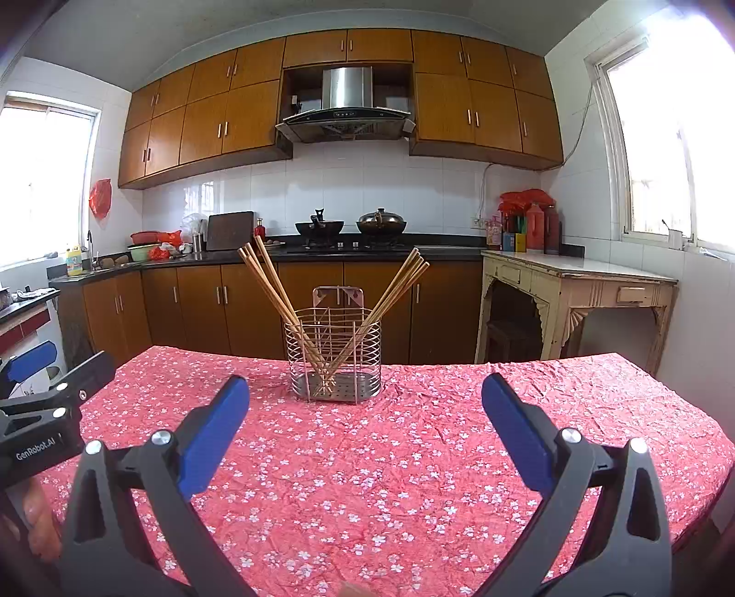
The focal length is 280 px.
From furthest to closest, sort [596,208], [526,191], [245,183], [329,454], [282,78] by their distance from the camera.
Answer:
1. [245,183]
2. [526,191]
3. [282,78]
4. [596,208]
5. [329,454]

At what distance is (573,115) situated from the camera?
3.941ft

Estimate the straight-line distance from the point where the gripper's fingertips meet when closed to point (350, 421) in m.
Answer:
0.27

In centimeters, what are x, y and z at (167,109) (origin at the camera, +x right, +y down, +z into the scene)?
(-156.7, -149.7, 142.0)

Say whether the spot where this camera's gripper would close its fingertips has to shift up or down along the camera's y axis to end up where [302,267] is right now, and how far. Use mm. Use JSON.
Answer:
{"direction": "up", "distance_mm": 208}

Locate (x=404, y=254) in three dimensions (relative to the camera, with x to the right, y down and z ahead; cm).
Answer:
(20.1, -23.7, 146.3)

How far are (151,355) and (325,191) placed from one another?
1.70m

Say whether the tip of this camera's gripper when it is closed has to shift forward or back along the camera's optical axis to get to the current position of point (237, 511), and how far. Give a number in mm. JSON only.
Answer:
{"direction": "forward", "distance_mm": 70}

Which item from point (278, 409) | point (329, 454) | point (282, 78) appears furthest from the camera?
point (282, 78)

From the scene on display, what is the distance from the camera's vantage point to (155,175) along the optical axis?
1602 mm

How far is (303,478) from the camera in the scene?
0.851 feet

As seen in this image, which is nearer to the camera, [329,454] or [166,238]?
[329,454]

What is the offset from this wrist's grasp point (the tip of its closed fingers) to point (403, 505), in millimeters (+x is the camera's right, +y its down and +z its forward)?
(35, 169, 96)

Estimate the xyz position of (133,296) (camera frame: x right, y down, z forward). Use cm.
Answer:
(-160.6, -2.3, 146.1)

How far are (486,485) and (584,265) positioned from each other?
975mm

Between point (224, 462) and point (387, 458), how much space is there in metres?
0.20

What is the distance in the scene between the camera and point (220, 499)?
0.21m

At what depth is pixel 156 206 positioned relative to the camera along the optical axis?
196.5cm

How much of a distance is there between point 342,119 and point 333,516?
1754 millimetres

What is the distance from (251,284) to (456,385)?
135.4 centimetres

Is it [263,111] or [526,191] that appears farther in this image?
[526,191]

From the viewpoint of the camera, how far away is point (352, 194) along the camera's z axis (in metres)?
1.92

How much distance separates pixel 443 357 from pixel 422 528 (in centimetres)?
147.1

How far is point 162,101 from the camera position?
1.40 m

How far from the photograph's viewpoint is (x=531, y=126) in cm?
141.5

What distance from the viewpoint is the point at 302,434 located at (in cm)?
33.5

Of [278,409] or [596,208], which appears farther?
[596,208]
